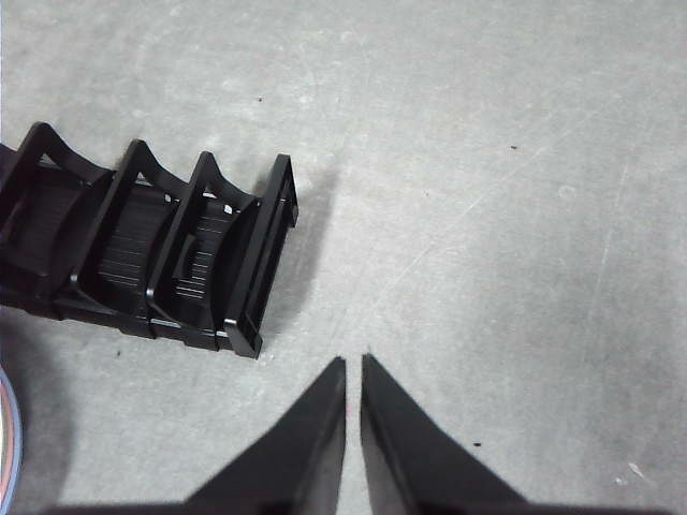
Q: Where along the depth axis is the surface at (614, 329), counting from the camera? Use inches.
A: 14.0 in
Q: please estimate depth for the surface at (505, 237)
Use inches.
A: 15.2 in
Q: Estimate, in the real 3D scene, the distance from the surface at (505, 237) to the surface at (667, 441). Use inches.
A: 6.9 in
